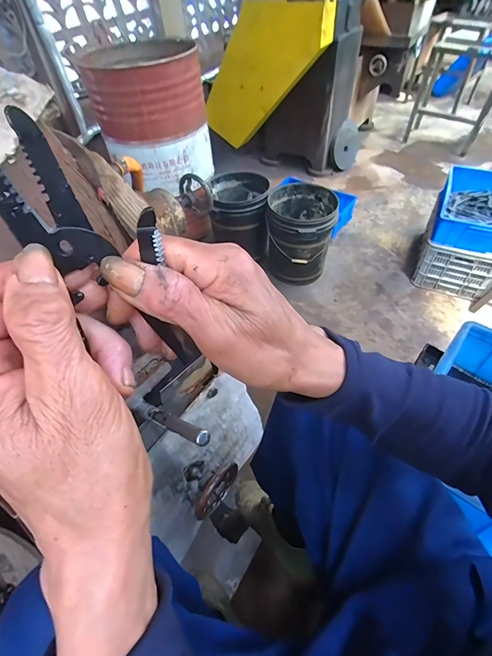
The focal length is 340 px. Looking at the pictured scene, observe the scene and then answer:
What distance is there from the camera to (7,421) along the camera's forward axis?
0.12m

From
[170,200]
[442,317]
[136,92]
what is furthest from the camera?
[442,317]

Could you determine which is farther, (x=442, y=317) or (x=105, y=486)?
(x=442, y=317)

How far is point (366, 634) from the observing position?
0.31 meters

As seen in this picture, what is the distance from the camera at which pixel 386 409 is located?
0.779 feet

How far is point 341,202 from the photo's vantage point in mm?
2271

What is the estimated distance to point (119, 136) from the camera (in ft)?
5.94

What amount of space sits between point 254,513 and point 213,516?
183 mm

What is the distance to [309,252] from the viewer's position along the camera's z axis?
5.885 ft

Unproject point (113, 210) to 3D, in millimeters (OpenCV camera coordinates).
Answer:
(-253, -224, 649)

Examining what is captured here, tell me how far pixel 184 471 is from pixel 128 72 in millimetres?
1698

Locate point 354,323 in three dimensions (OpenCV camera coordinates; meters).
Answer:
(0.568, -0.023, 1.777)

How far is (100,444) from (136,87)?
187.4 cm

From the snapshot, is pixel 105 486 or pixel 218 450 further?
pixel 218 450

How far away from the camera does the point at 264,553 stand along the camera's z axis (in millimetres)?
697

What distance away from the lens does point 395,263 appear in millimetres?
2062

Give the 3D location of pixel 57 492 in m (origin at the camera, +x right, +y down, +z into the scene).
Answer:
(-0.067, 0.058, 0.120)

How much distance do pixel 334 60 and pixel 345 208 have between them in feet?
3.15

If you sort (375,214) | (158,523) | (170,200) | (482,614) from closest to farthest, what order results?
(482,614), (158,523), (170,200), (375,214)

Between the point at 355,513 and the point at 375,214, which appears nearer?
the point at 355,513

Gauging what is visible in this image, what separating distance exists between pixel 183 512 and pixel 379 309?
1.53 m

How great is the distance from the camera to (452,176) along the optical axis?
73.69 inches

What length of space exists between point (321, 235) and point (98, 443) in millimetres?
1704
